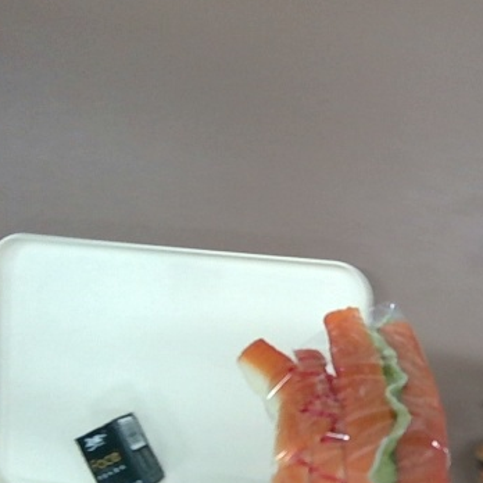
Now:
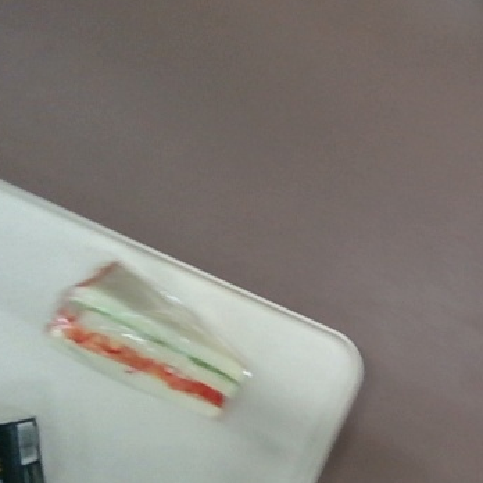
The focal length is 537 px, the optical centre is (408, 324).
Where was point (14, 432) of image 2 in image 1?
[118, 426]
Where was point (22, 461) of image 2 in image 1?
[132, 447]
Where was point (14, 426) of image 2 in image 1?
[116, 422]
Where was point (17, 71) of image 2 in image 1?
[16, 143]
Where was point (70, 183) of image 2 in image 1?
[86, 218]
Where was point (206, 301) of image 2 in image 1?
[222, 275]
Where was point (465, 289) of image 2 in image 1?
[439, 181]
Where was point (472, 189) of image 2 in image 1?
[414, 83]
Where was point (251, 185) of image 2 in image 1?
[222, 161]
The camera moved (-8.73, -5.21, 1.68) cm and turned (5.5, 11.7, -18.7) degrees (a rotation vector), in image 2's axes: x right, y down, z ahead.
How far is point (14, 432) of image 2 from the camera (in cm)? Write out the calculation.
In image 1: (118, 426)
Lens distortion: too large to triangulate
Depth: about 41.2 cm
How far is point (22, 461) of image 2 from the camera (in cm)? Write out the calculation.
In image 1: (132, 447)
Lens distortion: too large to triangulate
Depth: about 41.3 cm
